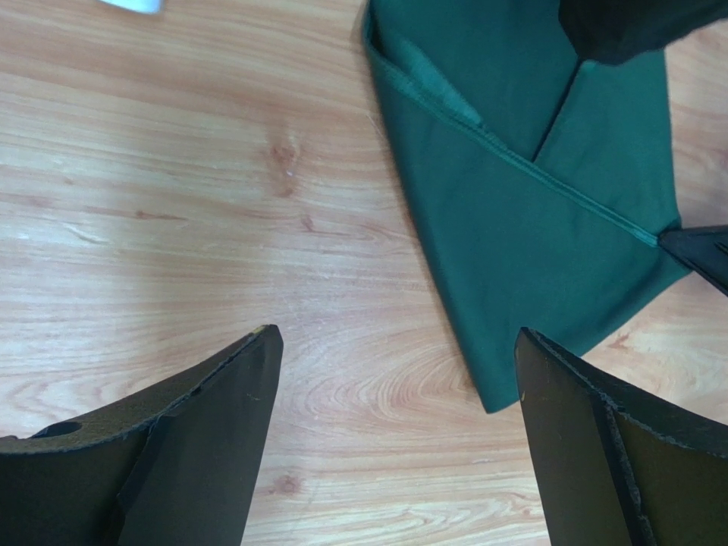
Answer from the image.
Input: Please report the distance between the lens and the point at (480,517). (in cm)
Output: 32.9 cm.
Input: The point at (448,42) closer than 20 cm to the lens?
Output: No.
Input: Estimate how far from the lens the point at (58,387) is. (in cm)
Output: 22.1 cm or so.
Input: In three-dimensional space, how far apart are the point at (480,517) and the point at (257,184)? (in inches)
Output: They're about 10.3 in apart.
